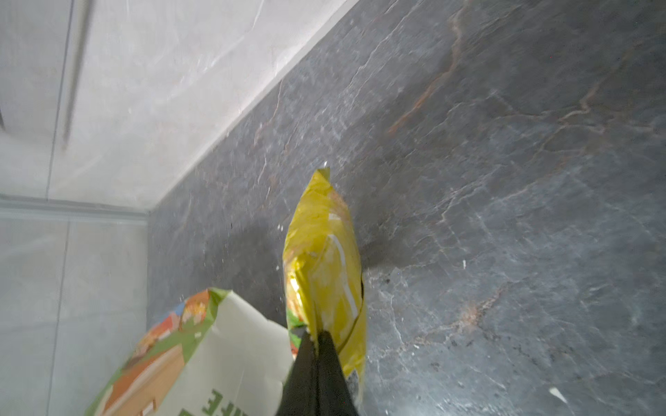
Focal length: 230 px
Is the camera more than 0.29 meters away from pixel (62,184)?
yes

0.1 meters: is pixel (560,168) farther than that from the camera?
yes

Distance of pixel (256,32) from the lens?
about 0.328 meters

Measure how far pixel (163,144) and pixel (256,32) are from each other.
about 0.325 meters

